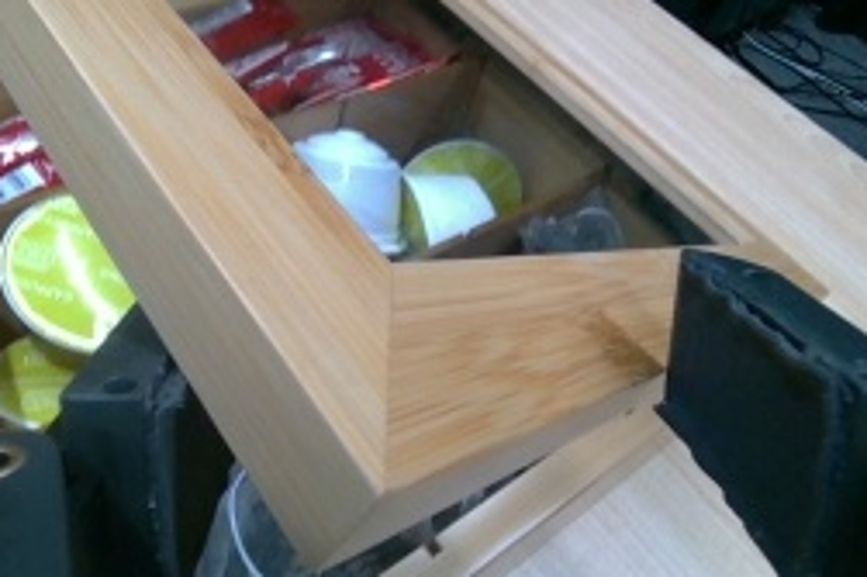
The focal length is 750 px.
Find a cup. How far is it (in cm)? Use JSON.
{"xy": [447, 205], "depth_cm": 25.4}
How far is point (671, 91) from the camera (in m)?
0.45
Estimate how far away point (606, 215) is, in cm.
24.7
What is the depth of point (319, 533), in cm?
6.8
